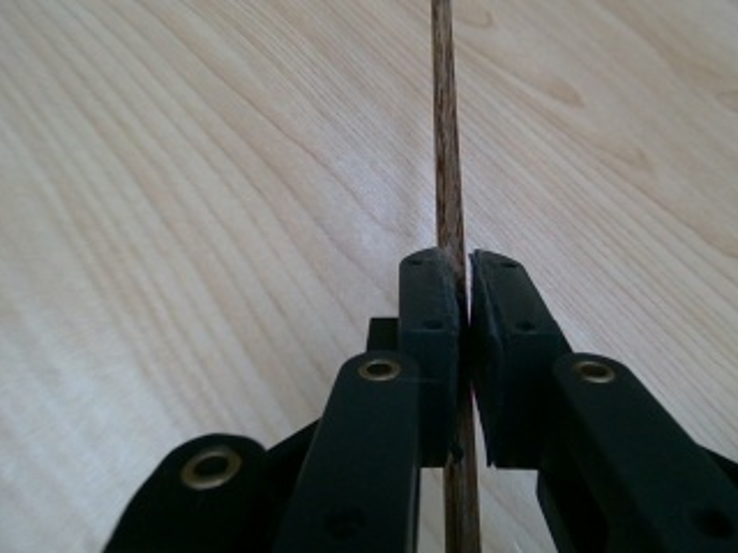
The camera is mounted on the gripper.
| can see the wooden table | Yes |
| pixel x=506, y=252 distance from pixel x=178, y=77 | 13.0 centimeters |
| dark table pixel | No dark table visible |
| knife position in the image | Not in this picture |
